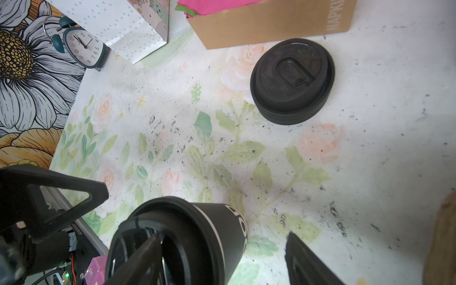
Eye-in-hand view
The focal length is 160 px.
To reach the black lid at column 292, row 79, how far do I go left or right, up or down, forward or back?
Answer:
Right by 71 millimetres; up by 73 millimetres; forward by 121 millimetres
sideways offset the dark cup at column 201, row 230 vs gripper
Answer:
Left by 14 millimetres
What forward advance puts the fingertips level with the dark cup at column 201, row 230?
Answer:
5 millimetres
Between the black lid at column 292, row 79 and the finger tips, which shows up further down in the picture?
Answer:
The finger tips
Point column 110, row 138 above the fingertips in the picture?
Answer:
Yes
